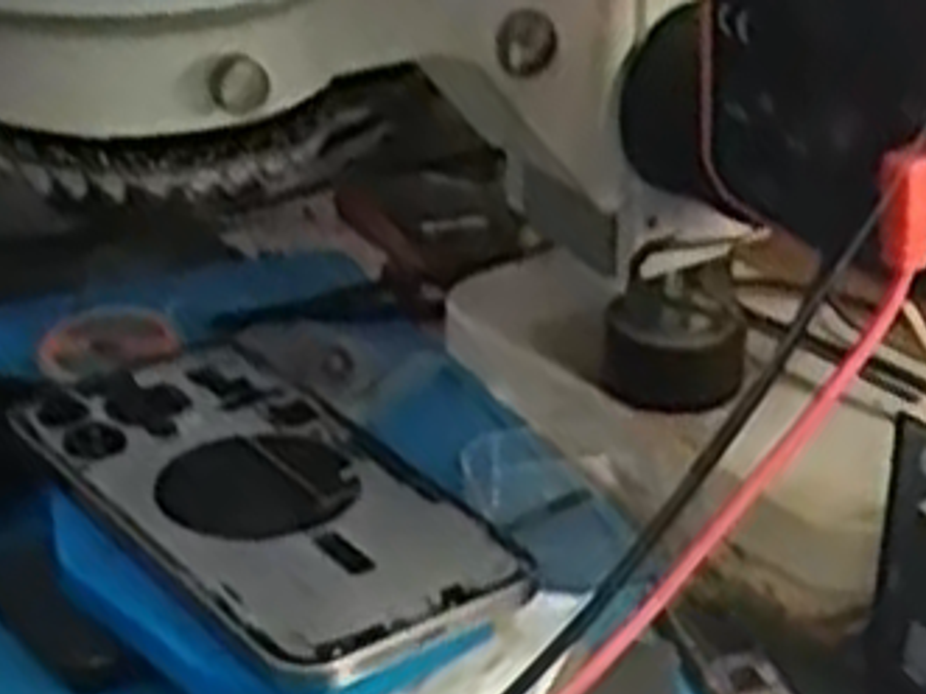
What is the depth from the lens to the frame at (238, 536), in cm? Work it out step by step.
Opposite edges: (8, 414), (531, 592)
Actual size across the line of sight ≈ 14.9 cm
Apparent size = √((531 − 8)² + (592 − 414)²) = 552 px
Focal length ≈ 1900 px
Distance from the camera = focal length × actual size ÷ apparent size = 1900 × 14.9 ÷ 552 = 51.3 cm
